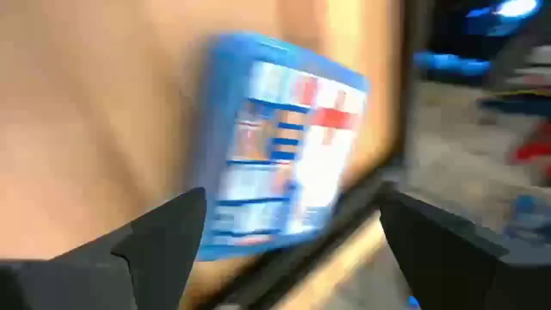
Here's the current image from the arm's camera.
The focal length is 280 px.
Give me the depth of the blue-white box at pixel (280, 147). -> approximately 7.6 inches
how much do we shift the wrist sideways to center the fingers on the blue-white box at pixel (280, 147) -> left by 0.3 inches
